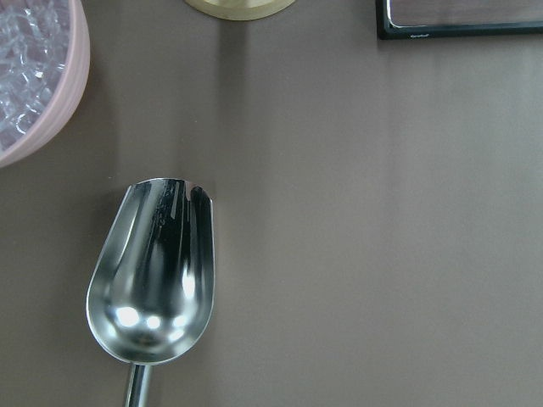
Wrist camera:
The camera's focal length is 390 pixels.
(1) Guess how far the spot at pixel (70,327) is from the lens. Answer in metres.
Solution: 0.345 m
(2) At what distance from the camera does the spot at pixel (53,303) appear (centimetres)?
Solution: 34.4 cm
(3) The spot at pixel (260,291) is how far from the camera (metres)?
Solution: 0.351 m
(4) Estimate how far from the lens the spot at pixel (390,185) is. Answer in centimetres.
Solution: 35.3 cm
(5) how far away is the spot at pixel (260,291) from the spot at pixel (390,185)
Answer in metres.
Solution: 0.150 m
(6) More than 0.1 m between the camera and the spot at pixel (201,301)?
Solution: Yes
